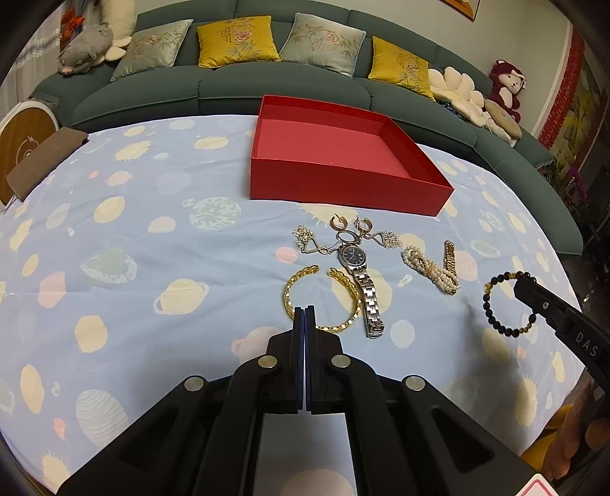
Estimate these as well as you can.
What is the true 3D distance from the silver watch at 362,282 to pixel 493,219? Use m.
around 0.339 m
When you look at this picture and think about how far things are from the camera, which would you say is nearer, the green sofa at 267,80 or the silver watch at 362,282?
the silver watch
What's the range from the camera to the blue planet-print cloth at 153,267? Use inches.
around 6.6 in
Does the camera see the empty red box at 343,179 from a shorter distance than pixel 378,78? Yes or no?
yes
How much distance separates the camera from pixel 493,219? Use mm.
around 329 mm
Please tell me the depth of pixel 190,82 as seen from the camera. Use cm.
around 65.8 cm
